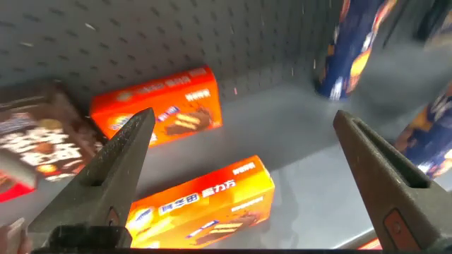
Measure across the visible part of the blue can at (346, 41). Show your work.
True span ~ 5.9 cm
Opposite edges: (333, 35), (369, 52)
Span in pixels = sqrt((369 - 333)**2 + (52 - 35)**2) = 40 px
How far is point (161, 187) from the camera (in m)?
0.338
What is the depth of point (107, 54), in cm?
29.7
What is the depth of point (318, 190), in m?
0.323
